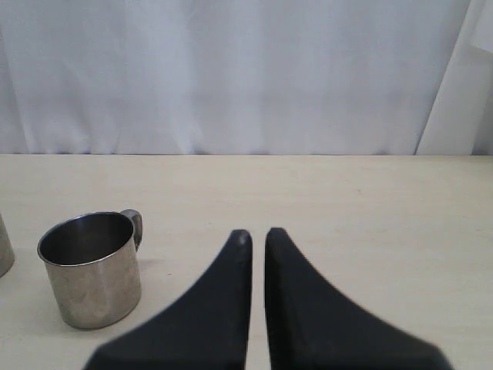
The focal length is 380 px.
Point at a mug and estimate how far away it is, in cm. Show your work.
Pixel: (88, 252)
Endpoints: (88, 213), (97, 328)
Span in the image = √((97 - 88)² + (328 - 213)²) = 115 px
Actual span ≈ 11.1 cm
Depth = focal length · actual span / span in the image = 380 · 11.1 / 115 = 36.7 cm
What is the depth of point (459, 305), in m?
0.392
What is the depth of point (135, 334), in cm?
6.0
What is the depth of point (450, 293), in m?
0.407
